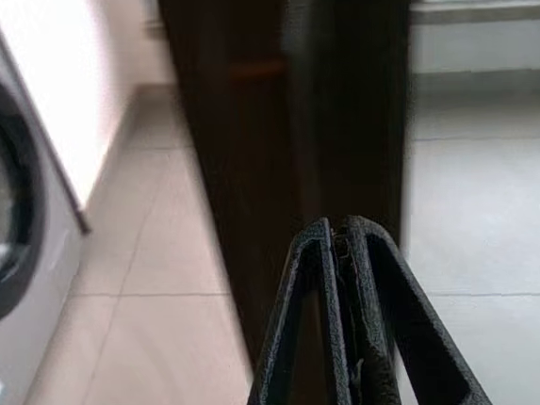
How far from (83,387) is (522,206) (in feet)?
3.40

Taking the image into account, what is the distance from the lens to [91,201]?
5.152ft

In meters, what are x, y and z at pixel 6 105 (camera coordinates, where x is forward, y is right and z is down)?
(1.251, -0.528, -0.192)

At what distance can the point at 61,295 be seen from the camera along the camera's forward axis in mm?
1369

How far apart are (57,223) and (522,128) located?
3.879 feet

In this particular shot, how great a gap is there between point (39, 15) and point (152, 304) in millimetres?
761

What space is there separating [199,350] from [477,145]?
0.86 m

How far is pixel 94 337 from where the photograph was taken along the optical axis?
1.27 metres

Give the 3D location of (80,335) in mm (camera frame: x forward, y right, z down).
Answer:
(1285, -402, 282)

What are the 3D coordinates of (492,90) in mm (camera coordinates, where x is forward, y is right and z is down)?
(1684, 612, -308)

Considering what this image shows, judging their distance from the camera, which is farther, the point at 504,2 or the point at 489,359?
the point at 504,2

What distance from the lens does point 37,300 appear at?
1.32 m

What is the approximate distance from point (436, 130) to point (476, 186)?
0.22 meters

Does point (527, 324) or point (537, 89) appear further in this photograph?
point (537, 89)

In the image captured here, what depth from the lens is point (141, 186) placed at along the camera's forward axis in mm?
1588

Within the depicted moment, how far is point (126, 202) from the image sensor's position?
5.087 feet

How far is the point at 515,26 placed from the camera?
1.68 metres

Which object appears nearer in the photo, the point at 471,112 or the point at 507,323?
the point at 507,323

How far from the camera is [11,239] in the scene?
1.28 m

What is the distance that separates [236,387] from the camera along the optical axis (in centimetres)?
115.5

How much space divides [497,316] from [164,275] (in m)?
0.72
